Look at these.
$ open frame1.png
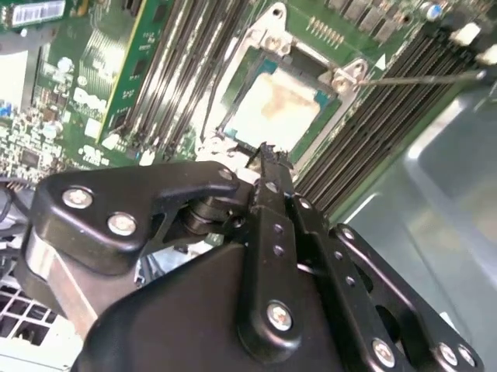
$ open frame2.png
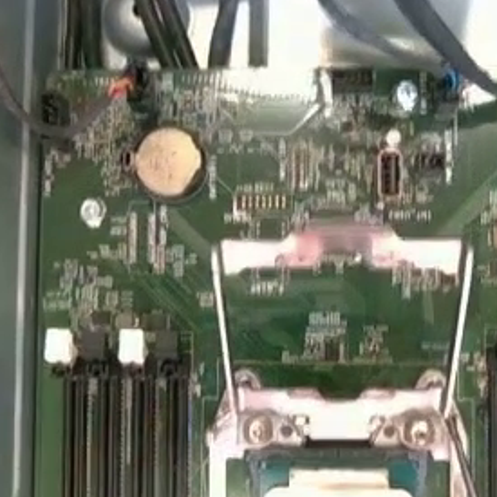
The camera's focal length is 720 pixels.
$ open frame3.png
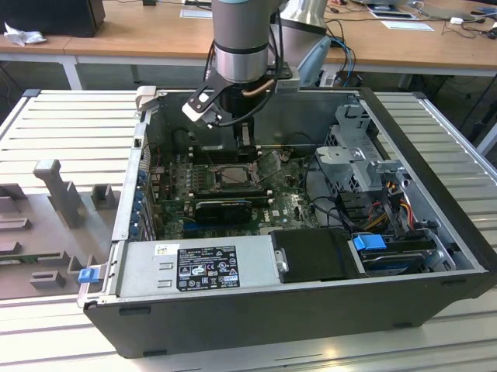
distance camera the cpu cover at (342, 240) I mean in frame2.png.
About 8 inches.
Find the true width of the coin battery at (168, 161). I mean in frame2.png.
About 1 inch.
